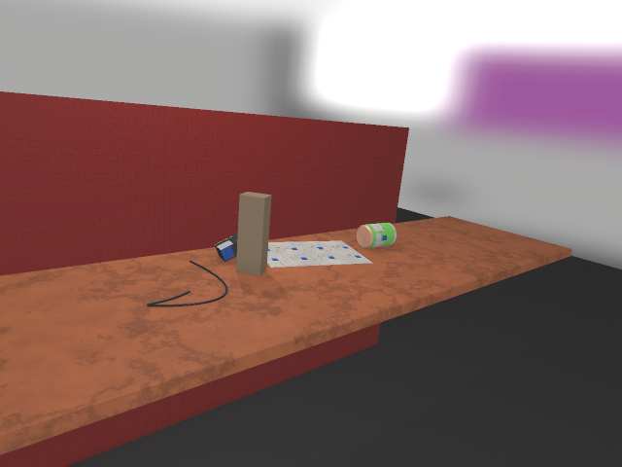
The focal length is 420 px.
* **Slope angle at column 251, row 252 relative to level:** 90 deg
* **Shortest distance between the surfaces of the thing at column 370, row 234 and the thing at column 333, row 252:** 30 millimetres
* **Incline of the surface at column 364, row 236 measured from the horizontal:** 90 deg
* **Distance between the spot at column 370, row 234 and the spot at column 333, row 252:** 128 millimetres
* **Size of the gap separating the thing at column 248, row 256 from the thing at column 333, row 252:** 25 millimetres
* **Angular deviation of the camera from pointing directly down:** 75 deg
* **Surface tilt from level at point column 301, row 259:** 0 deg
